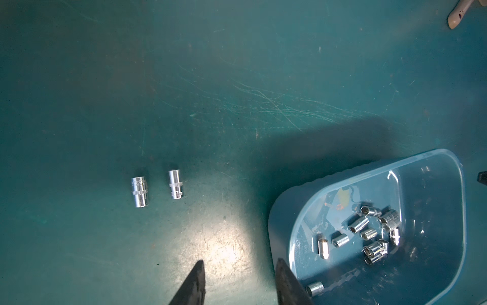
In the left-right direction, the long chromed socket at pixel column 139, row 183 is displaced from the claw by 89 millimetres left.
The side-to-side move that centers the gripper on the slim socket at pixel column 361, row 223 is 164 millimetres right.
In the pointing direction, the distance still to close between the jaws and the long chromed socket at pixel column 139, row 183 is 62 millimetres.
